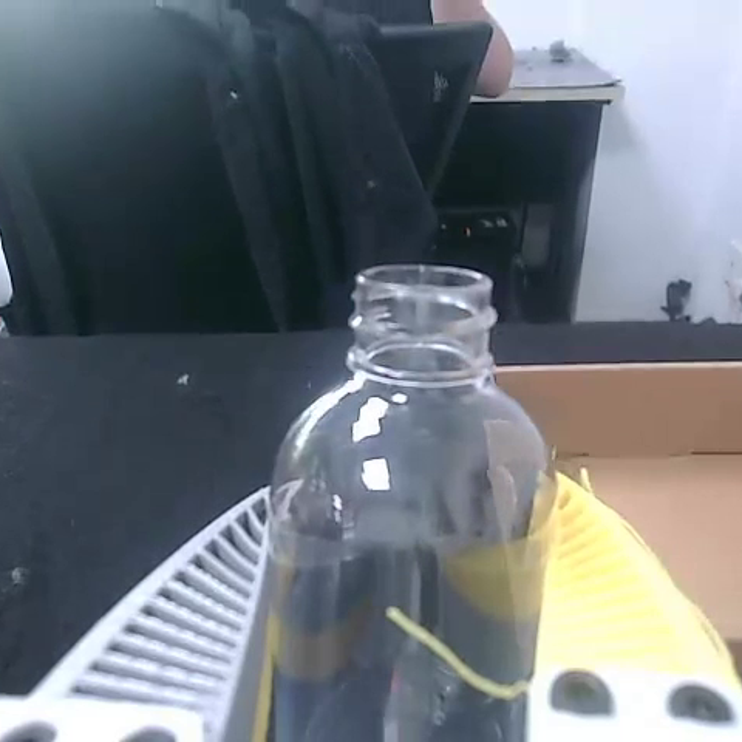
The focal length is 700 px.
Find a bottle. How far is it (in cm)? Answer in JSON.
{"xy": [413, 487], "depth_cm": 9.0}
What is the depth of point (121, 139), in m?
0.69
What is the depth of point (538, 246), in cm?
173.5
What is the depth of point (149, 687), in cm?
8.2
